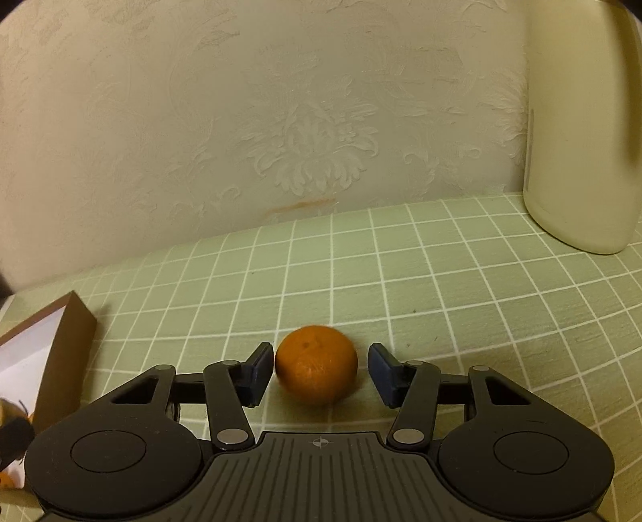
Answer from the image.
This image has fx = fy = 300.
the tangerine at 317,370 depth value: 14cm.
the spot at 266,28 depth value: 20cm.
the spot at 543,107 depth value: 16cm.
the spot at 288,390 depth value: 14cm.
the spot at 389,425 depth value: 14cm.
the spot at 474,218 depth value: 25cm.
